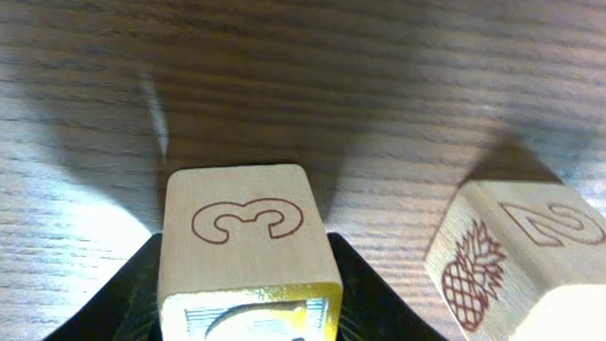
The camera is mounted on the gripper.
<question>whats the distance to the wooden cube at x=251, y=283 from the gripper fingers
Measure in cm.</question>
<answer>3.0 cm.</answer>
